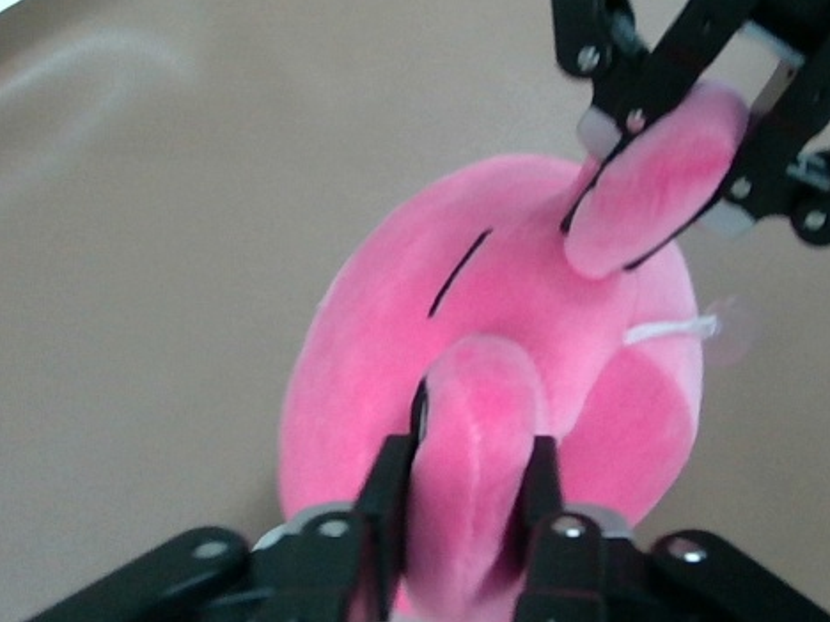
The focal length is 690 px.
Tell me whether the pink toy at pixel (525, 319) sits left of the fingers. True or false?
false
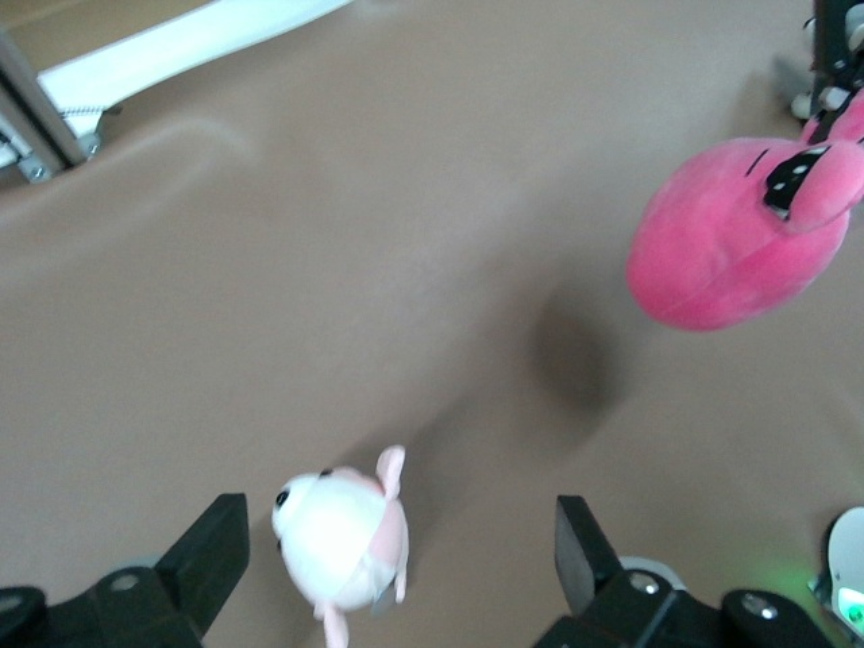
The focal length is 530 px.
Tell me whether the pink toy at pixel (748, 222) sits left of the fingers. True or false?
false
